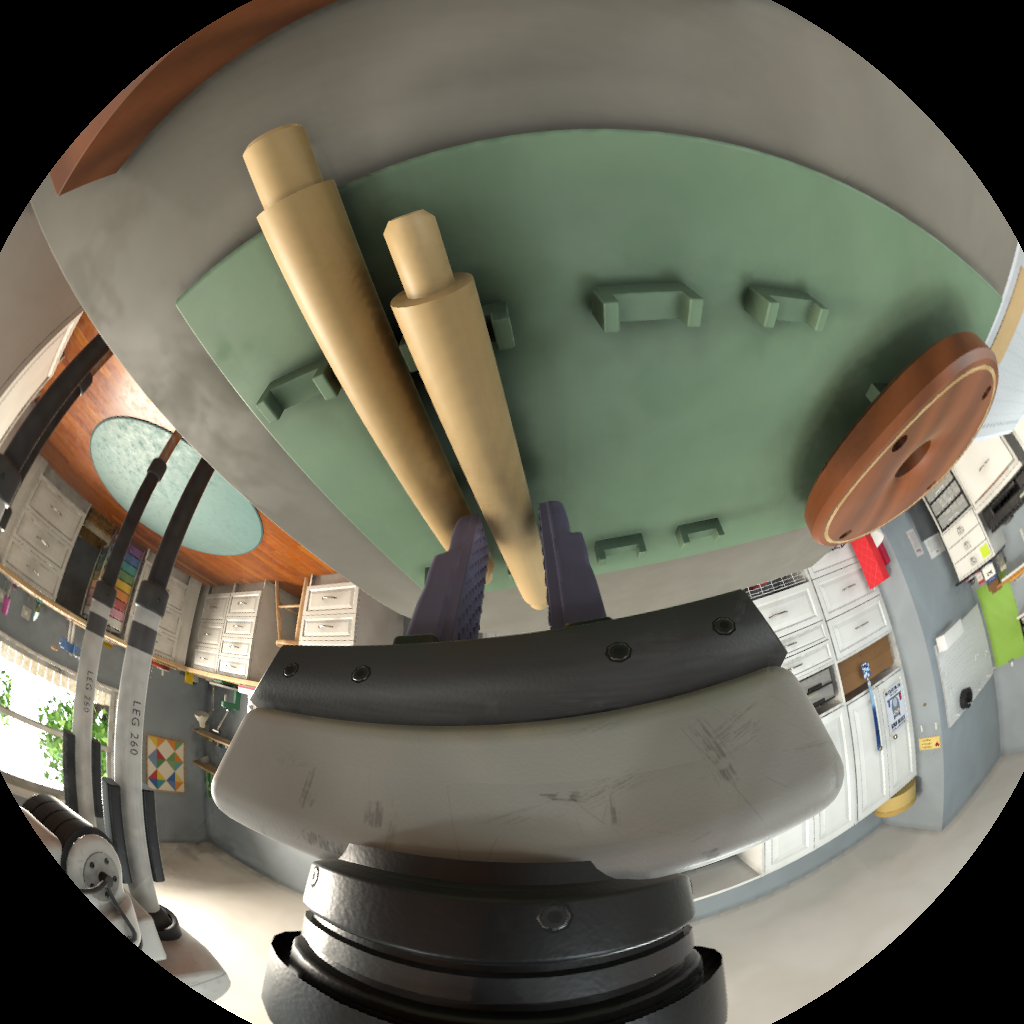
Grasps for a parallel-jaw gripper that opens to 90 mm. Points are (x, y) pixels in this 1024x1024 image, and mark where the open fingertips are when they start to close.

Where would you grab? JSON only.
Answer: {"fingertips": [[771, 340], [789, 263]]}

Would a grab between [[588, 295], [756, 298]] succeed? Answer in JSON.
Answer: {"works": false, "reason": "blocked"}

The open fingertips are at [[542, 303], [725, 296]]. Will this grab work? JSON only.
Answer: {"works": true}

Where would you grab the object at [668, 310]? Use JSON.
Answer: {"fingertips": [[640, 344], [641, 251]]}

